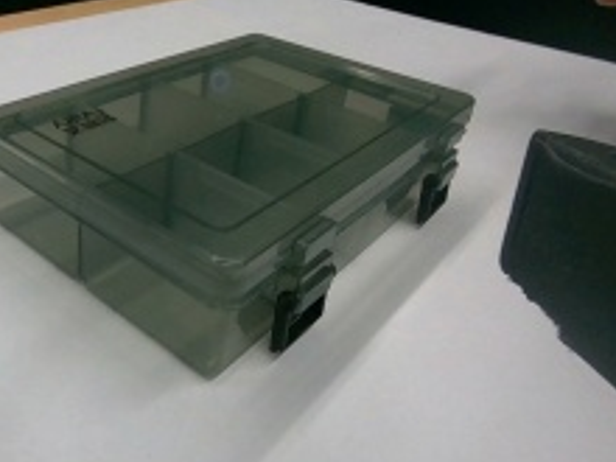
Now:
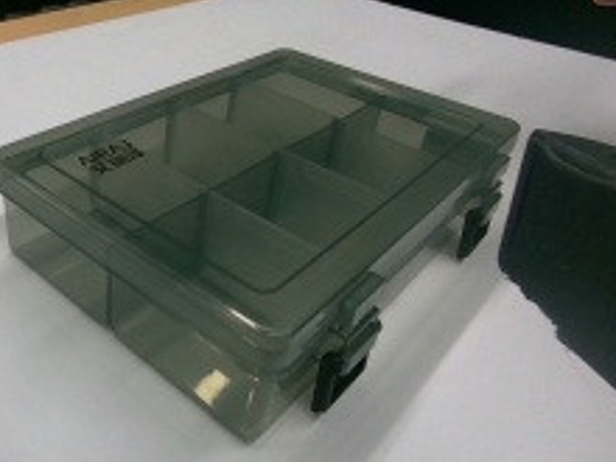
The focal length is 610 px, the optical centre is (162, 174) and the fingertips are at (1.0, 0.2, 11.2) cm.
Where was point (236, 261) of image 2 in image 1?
[197, 206]
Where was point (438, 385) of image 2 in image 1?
[392, 331]
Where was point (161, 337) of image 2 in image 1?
[130, 286]
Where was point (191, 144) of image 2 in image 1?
[164, 114]
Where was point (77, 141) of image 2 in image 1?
[54, 109]
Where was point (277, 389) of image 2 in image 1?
[234, 318]
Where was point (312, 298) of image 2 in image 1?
[265, 235]
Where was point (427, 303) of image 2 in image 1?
[385, 262]
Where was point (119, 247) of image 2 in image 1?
[88, 196]
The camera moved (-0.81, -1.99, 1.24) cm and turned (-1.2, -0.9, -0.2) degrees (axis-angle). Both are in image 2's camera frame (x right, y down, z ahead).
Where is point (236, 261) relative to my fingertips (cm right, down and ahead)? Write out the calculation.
Same point in image 1: (197, 206)
Lens distortion: small
Corrected for the turn = (197, 206) rotated by (1.2, 0.9, 0.2) degrees = (206, 193)
Disparity in y = 193 - 261 = -68 px
Pixels from centre = 193 - 174 = 19 px
Depth = (focal length * move down - pixels from centre * move ahead) / disparity = (610 * (-1.99) - 19 * 1.24) / (-68) = (-1213.9 - 23.56) / (-68) = -1237.46 / (-68) = 18.2 cm
Right of the camera = (x - centre x) * depth / focal length = (236 - 162) * 18.2 / 610 = 2.2 cm
Down from the camera = (y - centre y) * depth / focal length = (261 - 174) * 18.2 / 610 = 2.6 cm
Offset = (right, down, depth) - fingertips = (2.2, 2.6, 18.2) - (1.0, 0.2, 11.2) = (1.2, 2.4, 7.0) cm
Would the fingertips close on that exact spot? no
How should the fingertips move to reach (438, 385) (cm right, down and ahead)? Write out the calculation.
Same point in image 1: (392, 331)
Lens distortion: small
Corrected for the turn = (392, 331) rotated by (1.2, 0.9, 0.2) degrees = (401, 319)
Disparity in y = 319 - 385 = -66 px
Pixels from centre = 319 - 174 = 145 px
Depth = (focal length * move down - pixels from centre * move ahead) / disparity = (610 * (-1.99) - 145 * 1.24) / (-66) = (-1213.9 - 179.8) / (-66) = -1393.7 / (-66) = 21.1 cm
Right of the camera = (x - centre x) * depth / focal length = (438 - 162) * 21.1 / 610 = 9.5 cm
Down from the camera = (y - centre y) * depth / focal length = (385 - 174) * 21.1 / 610 = 7.3 cm
Offset = (right, down, depth) - fingertips = (9.5, 7.3, 21.1) - (1.0, 0.2, 11.2) = (8.5, 7.1, 9.9) cm
Would the fingertips close on that exact spot? no
